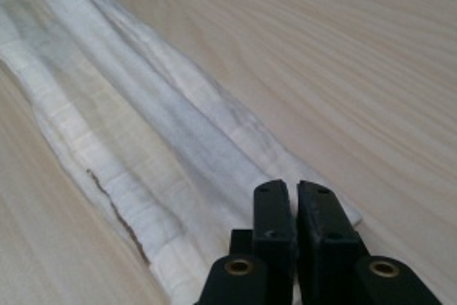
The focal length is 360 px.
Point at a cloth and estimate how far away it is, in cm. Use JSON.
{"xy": [164, 148], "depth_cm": 17.9}
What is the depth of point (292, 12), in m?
0.238
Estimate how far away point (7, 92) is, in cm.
21.0
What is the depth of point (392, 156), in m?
0.178
